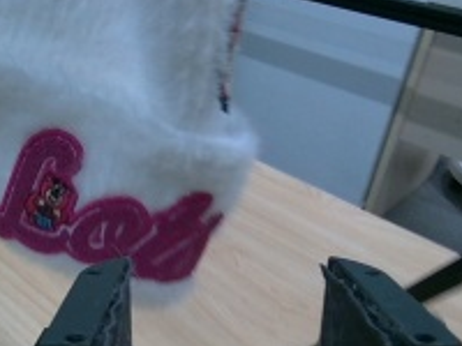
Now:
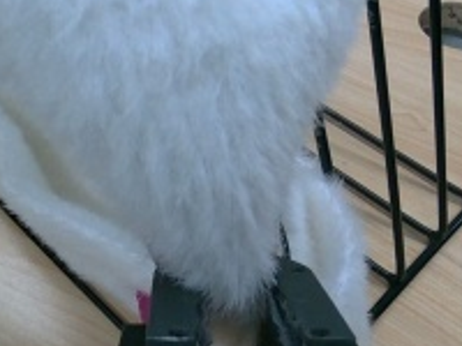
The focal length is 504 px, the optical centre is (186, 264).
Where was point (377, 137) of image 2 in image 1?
out of view
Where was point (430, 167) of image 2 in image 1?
out of view
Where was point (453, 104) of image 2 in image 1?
out of view
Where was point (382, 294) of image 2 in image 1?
out of view
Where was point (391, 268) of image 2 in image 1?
out of view
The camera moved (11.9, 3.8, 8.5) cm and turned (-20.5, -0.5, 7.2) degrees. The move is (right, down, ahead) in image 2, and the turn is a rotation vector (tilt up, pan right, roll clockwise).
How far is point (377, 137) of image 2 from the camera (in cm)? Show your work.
Match in image 1: out of view, so can't triangulate
Estimated depth ≈ 25.3 cm
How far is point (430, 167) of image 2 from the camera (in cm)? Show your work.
Match in image 1: out of view, so can't triangulate
Estimated depth ≈ 24.4 cm
